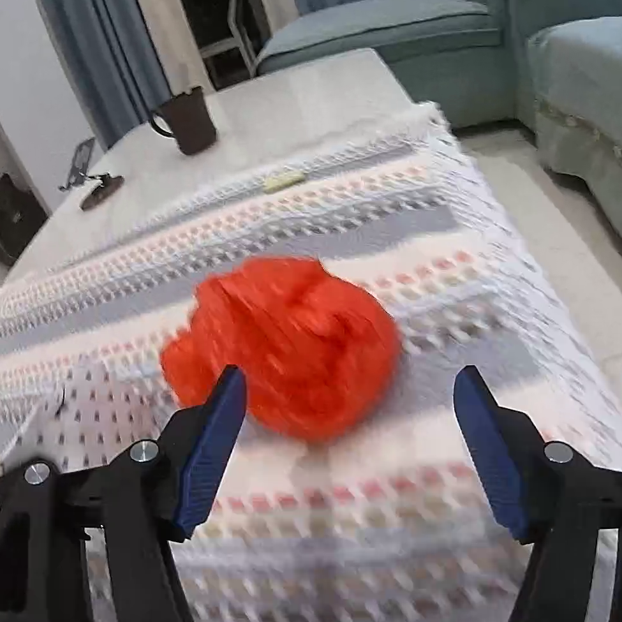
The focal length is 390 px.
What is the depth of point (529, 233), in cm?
80.6
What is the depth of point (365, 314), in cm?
17.2
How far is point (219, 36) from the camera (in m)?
2.543
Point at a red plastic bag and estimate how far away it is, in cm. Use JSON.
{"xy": [314, 343], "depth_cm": 15.6}
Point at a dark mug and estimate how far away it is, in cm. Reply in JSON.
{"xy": [186, 115], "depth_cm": 51.4}
